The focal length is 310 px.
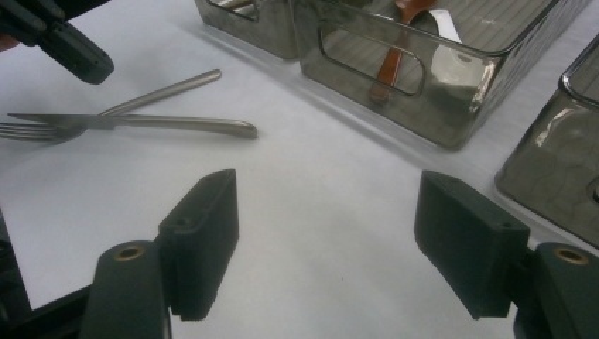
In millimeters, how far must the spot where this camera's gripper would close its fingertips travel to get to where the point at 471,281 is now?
54

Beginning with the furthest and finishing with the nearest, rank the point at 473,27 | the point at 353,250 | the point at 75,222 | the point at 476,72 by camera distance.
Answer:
1. the point at 473,27
2. the point at 75,222
3. the point at 353,250
4. the point at 476,72

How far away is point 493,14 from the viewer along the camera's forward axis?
0.928 ft

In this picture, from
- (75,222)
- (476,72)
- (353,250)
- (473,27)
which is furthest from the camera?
(473,27)

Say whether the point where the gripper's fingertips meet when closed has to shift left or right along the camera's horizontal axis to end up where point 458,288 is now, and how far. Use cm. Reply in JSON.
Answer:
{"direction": "right", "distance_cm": 3.3}

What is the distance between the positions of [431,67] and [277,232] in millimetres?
131

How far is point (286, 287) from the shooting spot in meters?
0.17

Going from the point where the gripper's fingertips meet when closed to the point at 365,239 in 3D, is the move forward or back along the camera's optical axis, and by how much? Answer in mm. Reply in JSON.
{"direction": "forward", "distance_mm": 69}

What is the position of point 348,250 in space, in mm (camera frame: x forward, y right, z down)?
(179, 29, 47)

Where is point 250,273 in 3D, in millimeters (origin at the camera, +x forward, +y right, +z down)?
(179, -28, 61)

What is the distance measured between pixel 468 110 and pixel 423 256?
0.285ft

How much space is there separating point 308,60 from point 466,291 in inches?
8.41

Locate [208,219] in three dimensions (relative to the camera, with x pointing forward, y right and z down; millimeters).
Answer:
(71, -21, 12)

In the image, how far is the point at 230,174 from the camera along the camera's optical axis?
0.304 feet

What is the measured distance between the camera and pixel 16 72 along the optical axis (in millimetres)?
348

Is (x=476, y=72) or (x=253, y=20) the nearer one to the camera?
(x=476, y=72)

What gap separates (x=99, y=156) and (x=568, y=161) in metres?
0.31

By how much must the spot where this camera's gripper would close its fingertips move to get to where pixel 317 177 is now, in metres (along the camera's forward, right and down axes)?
(0.099, 0.004, -0.001)

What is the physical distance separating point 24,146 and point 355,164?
29.4cm

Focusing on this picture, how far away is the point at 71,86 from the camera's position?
318 mm

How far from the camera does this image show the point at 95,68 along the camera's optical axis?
0.740 feet

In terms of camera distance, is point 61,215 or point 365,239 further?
point 61,215

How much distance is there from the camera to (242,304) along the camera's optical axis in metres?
0.17

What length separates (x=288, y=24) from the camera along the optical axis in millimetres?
255

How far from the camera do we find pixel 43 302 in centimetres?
18.8

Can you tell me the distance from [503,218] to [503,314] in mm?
23

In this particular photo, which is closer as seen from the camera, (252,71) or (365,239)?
(365,239)
